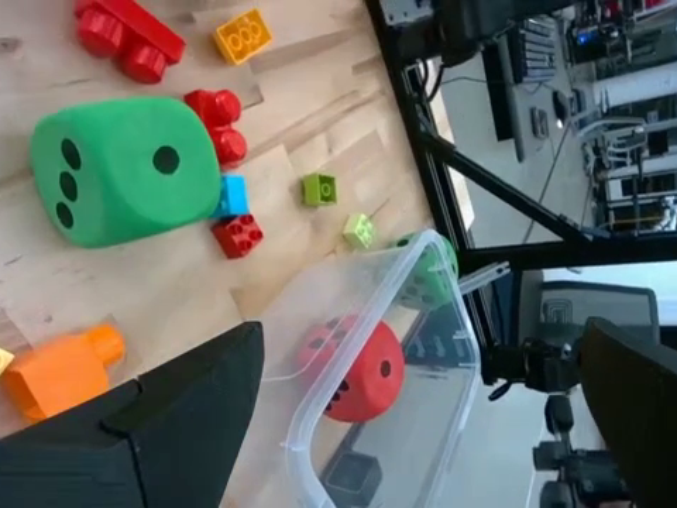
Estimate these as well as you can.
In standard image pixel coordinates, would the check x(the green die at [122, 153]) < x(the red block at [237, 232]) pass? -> Yes.
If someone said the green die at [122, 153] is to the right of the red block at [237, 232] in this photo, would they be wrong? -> Yes.
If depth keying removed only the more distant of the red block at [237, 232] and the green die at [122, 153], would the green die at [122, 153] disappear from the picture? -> No.
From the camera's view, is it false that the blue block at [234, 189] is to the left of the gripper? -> No.
